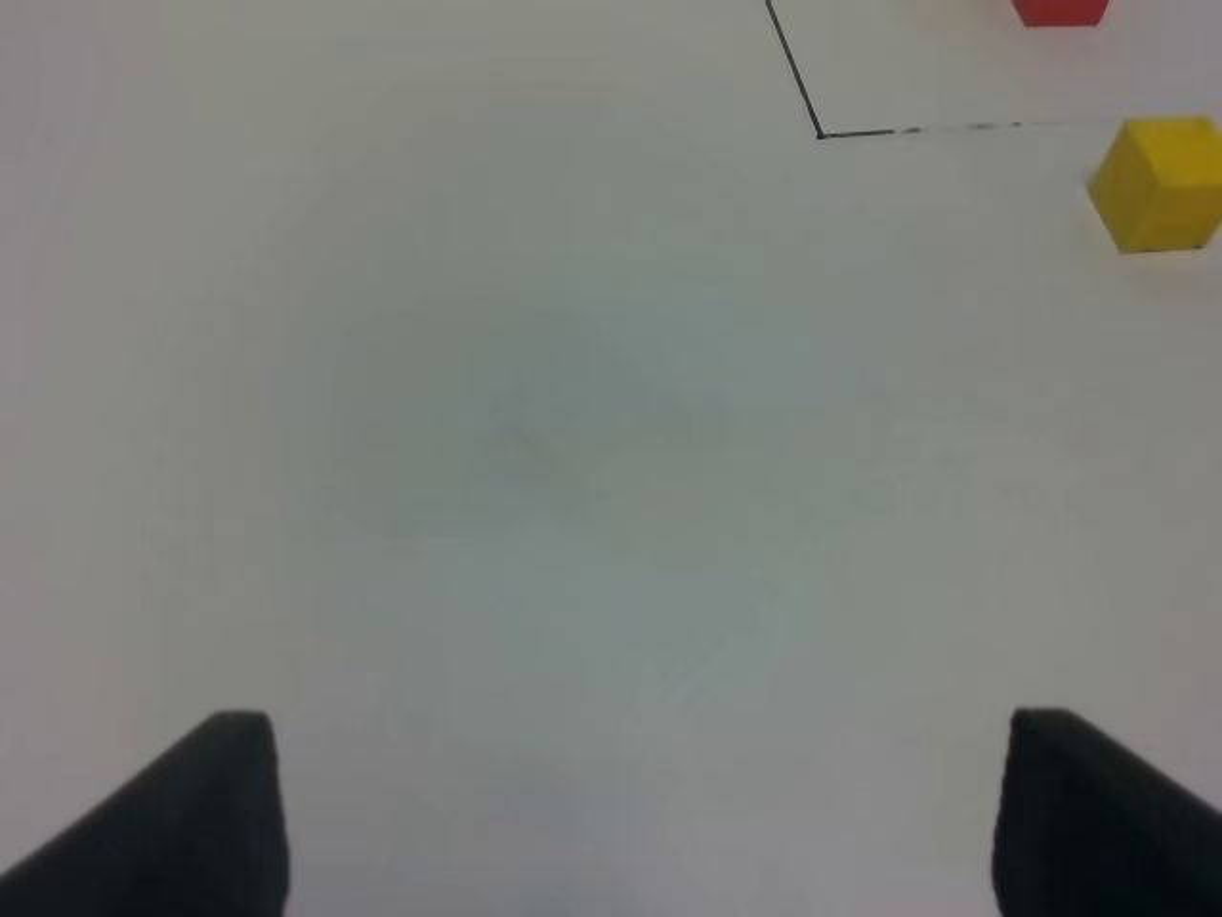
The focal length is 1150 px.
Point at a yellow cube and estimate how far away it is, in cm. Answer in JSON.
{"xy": [1156, 190], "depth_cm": 46.5}
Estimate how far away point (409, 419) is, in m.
0.42
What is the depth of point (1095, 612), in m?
0.39
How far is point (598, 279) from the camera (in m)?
0.46
